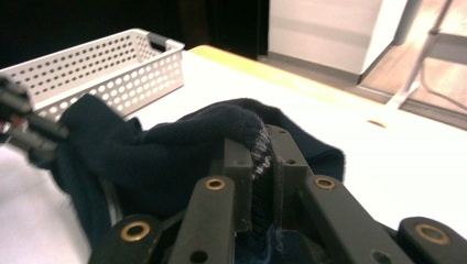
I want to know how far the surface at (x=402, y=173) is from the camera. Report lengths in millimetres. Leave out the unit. 312
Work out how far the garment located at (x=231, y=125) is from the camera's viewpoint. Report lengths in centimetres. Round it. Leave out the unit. 10
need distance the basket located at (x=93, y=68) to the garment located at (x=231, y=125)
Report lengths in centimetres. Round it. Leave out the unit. 57
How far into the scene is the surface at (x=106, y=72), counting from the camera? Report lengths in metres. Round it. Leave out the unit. 0.57
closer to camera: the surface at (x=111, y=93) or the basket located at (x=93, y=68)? surface at (x=111, y=93)
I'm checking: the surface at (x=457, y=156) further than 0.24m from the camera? yes
